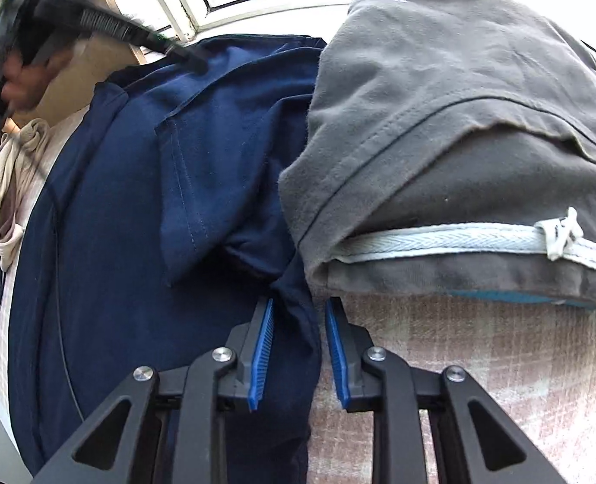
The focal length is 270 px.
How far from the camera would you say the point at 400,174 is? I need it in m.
0.071 m.
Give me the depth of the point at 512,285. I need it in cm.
6.3 cm.
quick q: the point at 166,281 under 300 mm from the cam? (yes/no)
Yes.
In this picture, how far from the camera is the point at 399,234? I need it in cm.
7.8 cm.
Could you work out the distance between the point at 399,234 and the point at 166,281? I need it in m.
0.133 m.
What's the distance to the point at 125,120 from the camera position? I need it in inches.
8.9 in.
